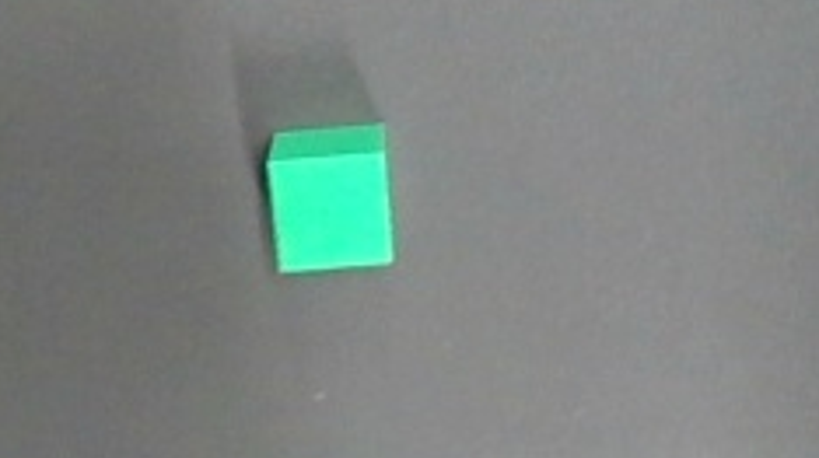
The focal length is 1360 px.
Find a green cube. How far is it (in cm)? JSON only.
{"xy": [327, 173], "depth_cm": 40.4}
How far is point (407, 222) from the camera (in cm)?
44.1
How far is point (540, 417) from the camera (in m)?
0.471
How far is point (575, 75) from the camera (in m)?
0.418
